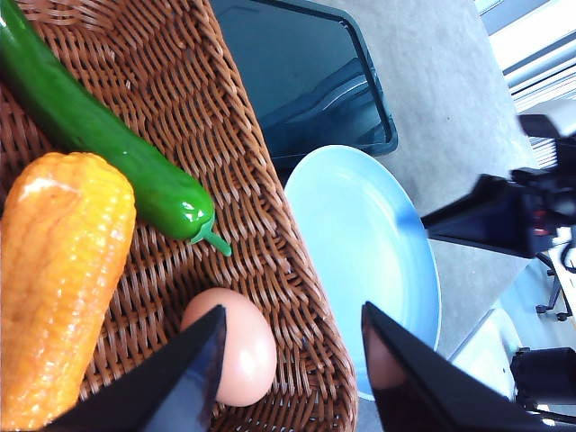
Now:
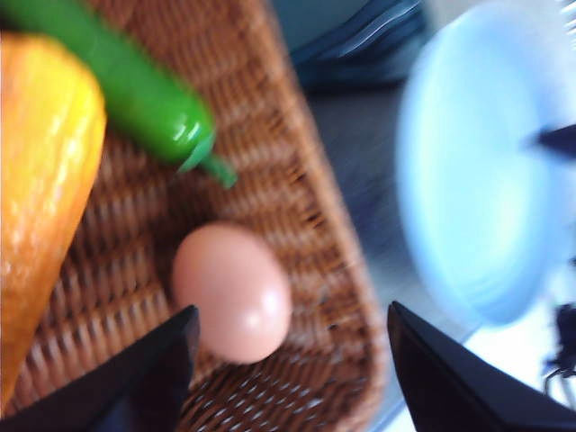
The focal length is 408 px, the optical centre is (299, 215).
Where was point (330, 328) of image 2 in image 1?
[309, 374]
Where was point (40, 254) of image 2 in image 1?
[92, 316]
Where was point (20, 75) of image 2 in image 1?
[82, 181]
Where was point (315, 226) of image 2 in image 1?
[294, 286]
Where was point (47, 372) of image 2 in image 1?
hidden
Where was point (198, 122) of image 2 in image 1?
[204, 206]
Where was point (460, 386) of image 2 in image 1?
on the gripper
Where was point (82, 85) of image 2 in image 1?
[124, 186]
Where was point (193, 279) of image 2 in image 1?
hidden
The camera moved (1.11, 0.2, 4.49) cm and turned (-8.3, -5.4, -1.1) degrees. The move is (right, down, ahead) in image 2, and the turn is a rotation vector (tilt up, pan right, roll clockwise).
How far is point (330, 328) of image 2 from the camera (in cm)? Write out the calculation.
Same point in image 1: (309, 374)
Lens distortion: small
Without the rotation = (309, 374) rotated by (8.3, 5.4, 1.1) degrees = (344, 310)
Disparity in y = 310 - 328 = -18 px
Pixels from centre = 310 - 215 = 95 px
Depth = (focal length * move down - pixels from centre * move ahead) / disparity = (408 * 0.2 - 95 * 4.49) / (-18) = (81.6 - 426.55) / (-18) = -344.95 / (-18) = 19.2 cm
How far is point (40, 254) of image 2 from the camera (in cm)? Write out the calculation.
Same point in image 1: (92, 316)
Lens distortion: small
Without the rotation = (92, 316) rotated by (8.3, 5.4, 1.1) degrees = (141, 249)
Disparity in x = 141 - 40 = 101 px
Pixels from centre = 141 - 299 = -158 px
Depth = (focal length * move right - pixels from centre * move ahead) / disparity = (408 * 1.11 - (-158) * 4.49) / 101 = (452.88 - (-709.42)) / 101 = 1162.3 / 101 = 11.5 cm
